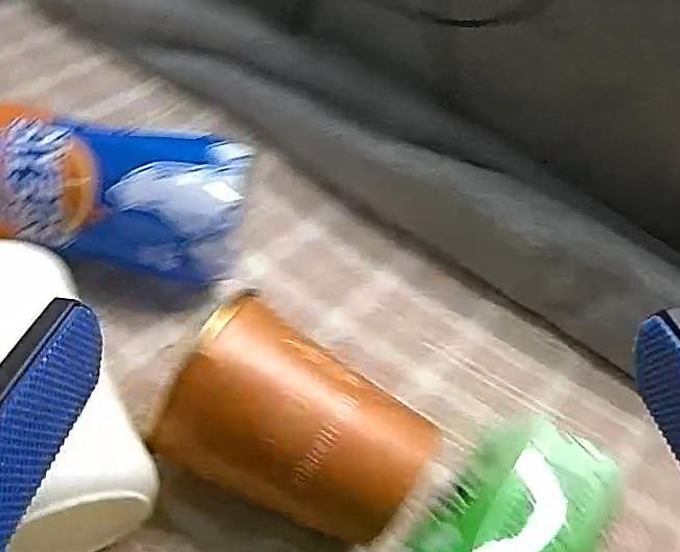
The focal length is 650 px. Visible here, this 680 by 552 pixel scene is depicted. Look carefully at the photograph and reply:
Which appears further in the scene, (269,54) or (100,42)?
(100,42)

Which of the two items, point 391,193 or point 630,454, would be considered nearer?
point 630,454

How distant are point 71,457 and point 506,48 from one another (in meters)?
0.258

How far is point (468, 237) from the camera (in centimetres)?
31.4

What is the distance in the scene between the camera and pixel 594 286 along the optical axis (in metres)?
0.291

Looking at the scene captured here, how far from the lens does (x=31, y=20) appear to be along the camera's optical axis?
0.406 m

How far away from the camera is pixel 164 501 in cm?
22.9

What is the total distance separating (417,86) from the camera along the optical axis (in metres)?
0.337

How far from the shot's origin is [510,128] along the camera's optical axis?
0.316 m

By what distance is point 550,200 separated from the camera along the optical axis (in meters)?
0.301

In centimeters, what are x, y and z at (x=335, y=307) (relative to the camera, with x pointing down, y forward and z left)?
(1.5, 30.5, 0.2)

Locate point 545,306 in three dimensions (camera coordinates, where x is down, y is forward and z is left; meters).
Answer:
(0.018, 0.307, -0.100)

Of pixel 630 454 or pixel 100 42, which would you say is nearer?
pixel 630 454

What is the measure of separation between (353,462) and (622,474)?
0.143 m

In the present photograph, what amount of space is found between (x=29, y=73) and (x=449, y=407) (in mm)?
321

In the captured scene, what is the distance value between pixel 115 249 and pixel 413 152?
0.154m

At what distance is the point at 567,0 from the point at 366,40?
12.2 centimetres

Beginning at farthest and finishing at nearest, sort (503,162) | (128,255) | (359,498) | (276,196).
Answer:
(276,196), (503,162), (128,255), (359,498)

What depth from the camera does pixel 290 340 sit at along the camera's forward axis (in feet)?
0.706

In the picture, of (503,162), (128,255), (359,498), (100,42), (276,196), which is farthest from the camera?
(100,42)

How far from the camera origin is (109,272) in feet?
0.950

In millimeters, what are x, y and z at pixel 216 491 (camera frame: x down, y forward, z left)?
(84, 235, 47)

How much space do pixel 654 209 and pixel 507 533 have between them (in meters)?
0.185
